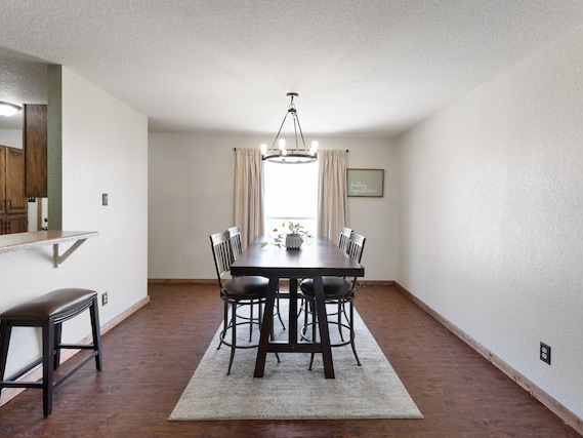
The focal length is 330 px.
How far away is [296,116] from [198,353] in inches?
113

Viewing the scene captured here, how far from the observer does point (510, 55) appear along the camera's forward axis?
7.78ft

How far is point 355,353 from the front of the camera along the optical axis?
2.67 meters

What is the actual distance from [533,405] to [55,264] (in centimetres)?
358

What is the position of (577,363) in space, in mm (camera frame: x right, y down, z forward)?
(1698, 857, 1961)

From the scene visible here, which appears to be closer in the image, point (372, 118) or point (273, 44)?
point (273, 44)

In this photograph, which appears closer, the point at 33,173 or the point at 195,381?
the point at 195,381

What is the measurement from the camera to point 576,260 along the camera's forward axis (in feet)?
6.48

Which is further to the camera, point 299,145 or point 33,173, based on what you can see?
point 299,145

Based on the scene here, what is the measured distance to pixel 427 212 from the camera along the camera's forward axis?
13.6 ft

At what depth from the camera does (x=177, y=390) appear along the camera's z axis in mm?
2315

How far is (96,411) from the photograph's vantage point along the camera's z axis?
2087 mm

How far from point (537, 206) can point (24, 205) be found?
5929 millimetres

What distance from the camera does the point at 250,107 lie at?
12.4 ft

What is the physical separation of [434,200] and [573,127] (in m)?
1.95

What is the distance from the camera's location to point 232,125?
466 centimetres

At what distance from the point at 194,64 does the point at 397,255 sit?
4054mm

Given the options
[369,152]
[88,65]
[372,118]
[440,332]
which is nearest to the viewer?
[88,65]

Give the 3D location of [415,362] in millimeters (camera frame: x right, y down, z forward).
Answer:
(1022, 1179, 2730)

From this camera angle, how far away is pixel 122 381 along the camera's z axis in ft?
8.02

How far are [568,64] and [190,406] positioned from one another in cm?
319

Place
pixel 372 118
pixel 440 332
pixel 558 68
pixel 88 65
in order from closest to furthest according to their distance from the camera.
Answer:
pixel 558 68 → pixel 88 65 → pixel 440 332 → pixel 372 118

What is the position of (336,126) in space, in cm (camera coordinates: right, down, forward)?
(64, -129, 466)
